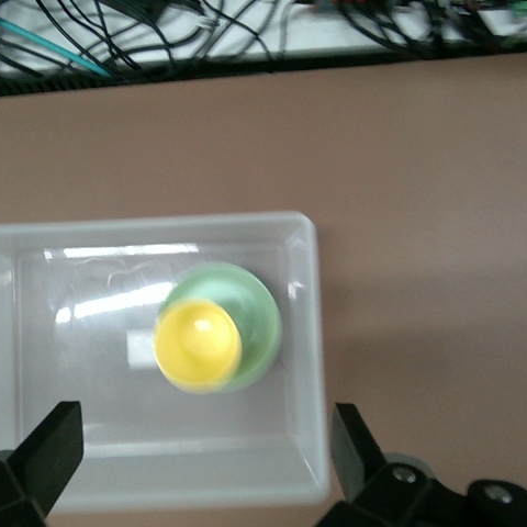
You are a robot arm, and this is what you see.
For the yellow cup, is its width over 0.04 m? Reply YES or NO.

YES

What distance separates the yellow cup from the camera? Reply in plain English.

The range from the camera to the yellow cup is 0.364 m.

